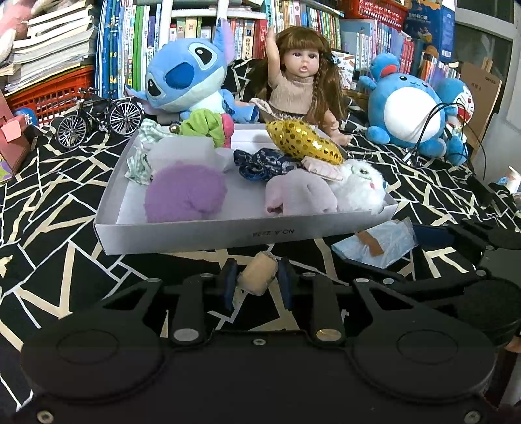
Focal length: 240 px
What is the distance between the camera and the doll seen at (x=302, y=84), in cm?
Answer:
42.4 centimetres
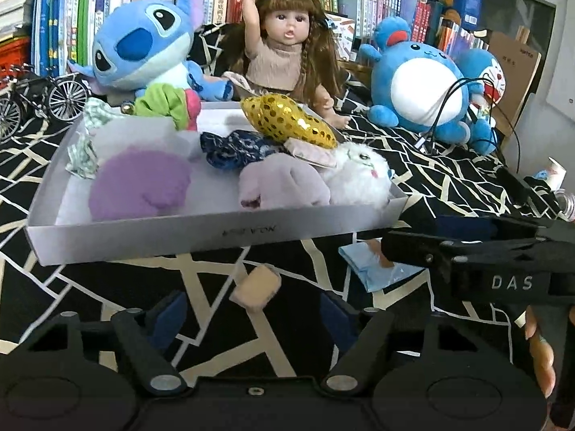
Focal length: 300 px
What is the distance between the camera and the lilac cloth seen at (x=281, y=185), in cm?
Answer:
21.7 centimetres
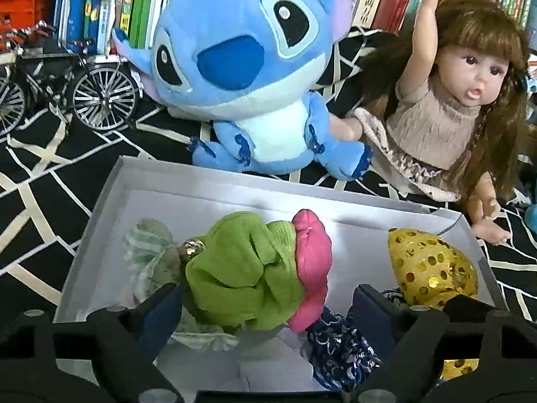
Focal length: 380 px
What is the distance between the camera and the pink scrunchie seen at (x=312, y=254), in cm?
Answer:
17.0 centimetres
